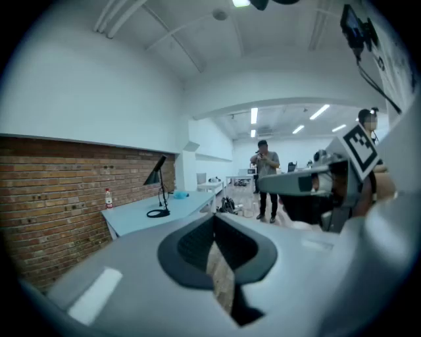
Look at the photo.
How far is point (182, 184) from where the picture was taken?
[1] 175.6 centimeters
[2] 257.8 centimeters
[1]
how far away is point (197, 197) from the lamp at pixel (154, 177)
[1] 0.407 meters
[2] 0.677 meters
[2]
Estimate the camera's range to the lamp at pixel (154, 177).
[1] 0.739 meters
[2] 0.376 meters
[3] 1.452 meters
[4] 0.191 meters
[1]
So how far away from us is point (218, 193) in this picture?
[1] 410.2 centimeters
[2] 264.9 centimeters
[1]
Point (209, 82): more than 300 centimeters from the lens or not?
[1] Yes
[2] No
[2]
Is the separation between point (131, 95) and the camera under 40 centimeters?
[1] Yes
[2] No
[2]
